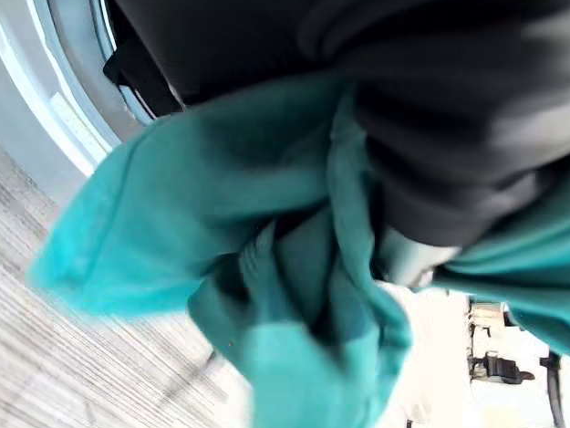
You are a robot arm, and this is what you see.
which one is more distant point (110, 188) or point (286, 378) I'd go with point (110, 188).
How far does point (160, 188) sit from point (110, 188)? Around 2.1 centimeters, point to point.
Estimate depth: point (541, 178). 6.6 centimeters or so.
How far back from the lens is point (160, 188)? It's roughly 10.5 centimeters from the lens.
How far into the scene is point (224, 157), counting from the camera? 9.7 centimeters, roughly.
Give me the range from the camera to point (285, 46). It's about 7.4 centimeters away.
